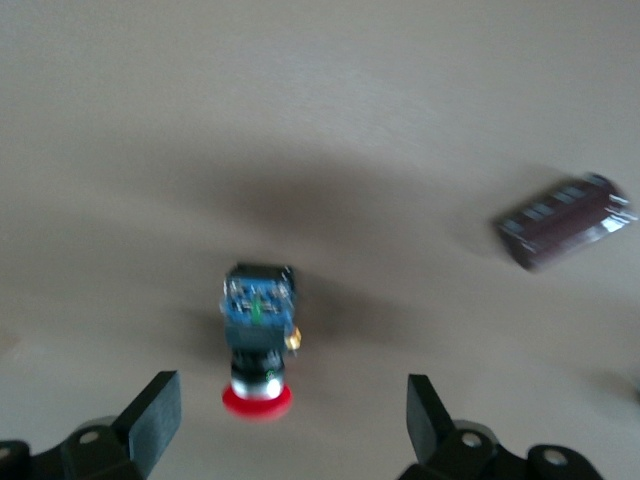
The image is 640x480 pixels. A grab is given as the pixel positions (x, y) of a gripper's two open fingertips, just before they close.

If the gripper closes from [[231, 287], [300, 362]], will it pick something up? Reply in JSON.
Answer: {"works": false, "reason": "finger_hits_object"}

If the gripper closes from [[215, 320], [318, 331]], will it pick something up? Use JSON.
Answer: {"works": true}

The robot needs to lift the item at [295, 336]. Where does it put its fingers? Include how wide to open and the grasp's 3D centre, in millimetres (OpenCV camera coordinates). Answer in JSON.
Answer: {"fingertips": [[215, 329], [318, 335]], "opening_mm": 59, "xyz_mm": [-32, 52, 220]}

